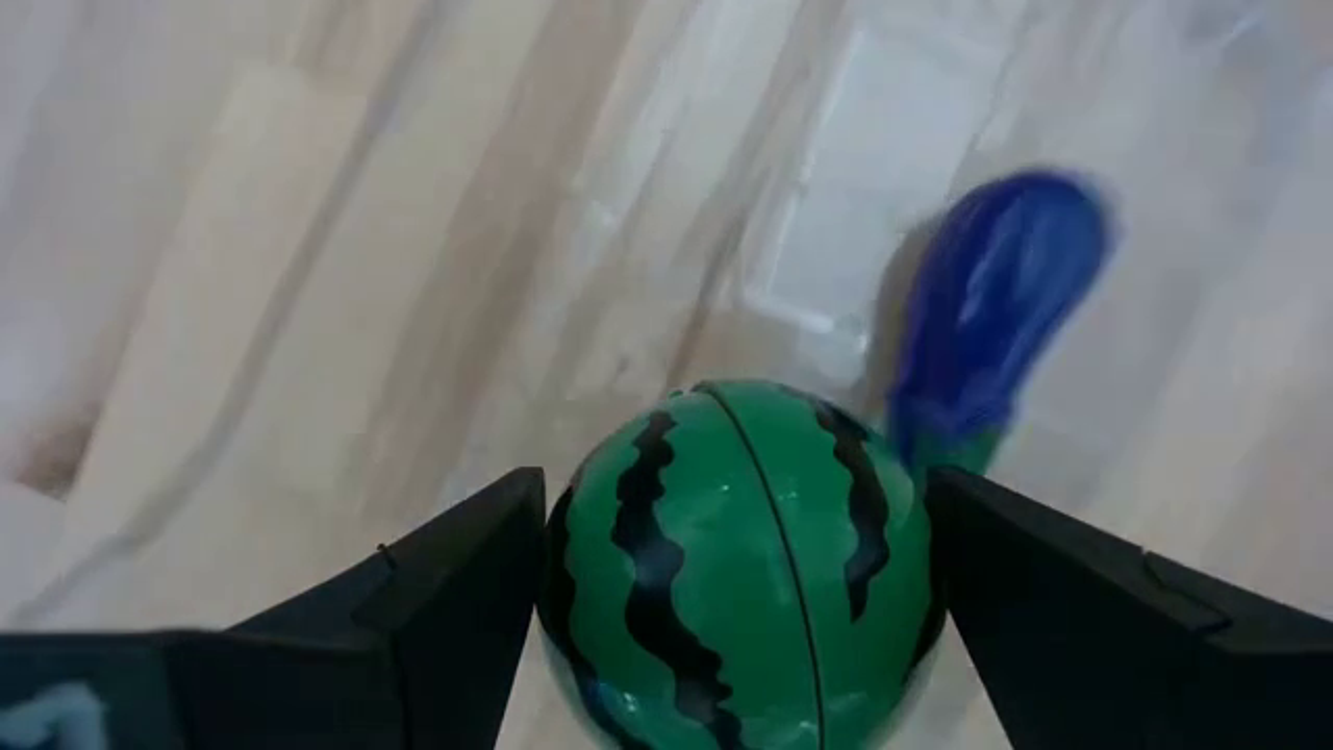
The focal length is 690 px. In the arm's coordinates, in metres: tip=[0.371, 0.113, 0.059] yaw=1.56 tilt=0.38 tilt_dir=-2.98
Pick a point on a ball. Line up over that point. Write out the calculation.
Ball: pixel (605, 532)
Going straight down, the gripper lands at: (727, 491)
Gap right in the image ≈ -0.015 m
Gap up in the image ≈ -0.001 m
Image right, in the arm's axes = (cos(yaw), sin(yaw)) = (cos(1.56), sin(1.56)) = (0.011, 1.000)
Image up, in the arm's axes = (-sin(yaw), cos(yaw)) = (-1.000, 0.011)
Move = gap right × image right + gap up × image up = -0.015 × (0.011, 1.000) + (-0.001) × (-1.000, 0.011) = (0.001, -0.015) m
Target = tip + move = (0.371, 0.113) + (0.001, -0.015) = (0.372, 0.098) m
Distance to move = √(0.001² + (-0.015)²) = 0.015 m
Lined up before the move (within 0.02 m)? 0.015 < 0.02, so yes
